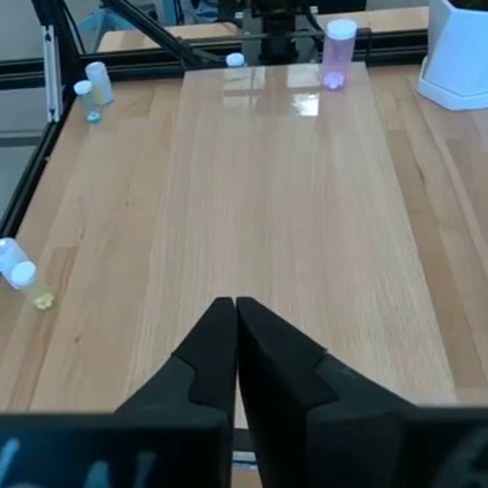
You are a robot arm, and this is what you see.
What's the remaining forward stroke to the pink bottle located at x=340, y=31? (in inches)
approx. 13.6 inches
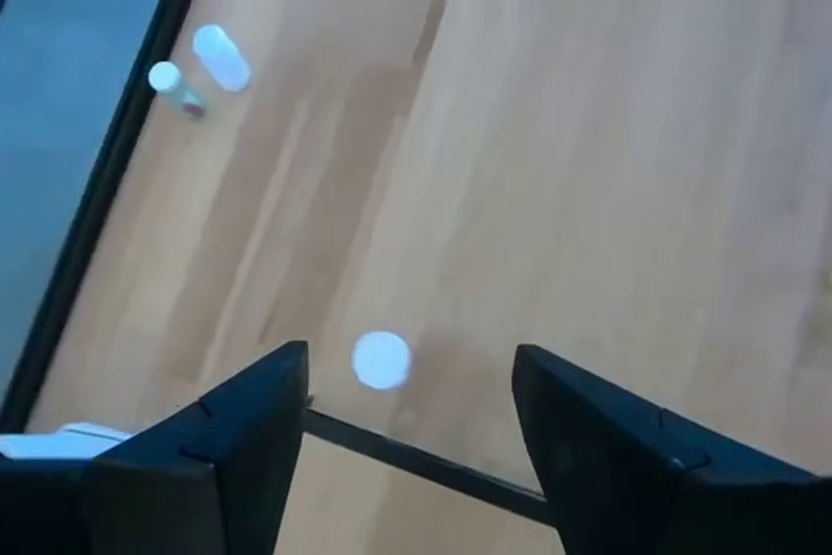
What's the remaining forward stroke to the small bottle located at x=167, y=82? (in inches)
approx. 14.5 inches
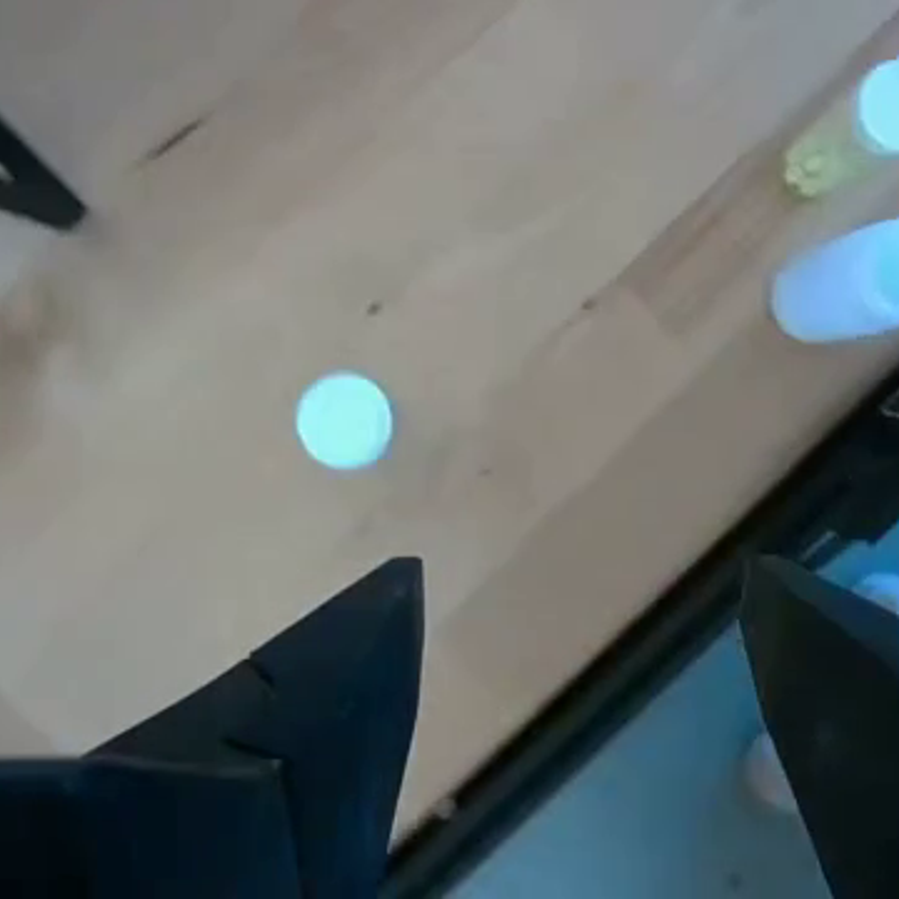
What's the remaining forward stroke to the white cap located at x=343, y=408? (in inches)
approx. 4.7 inches
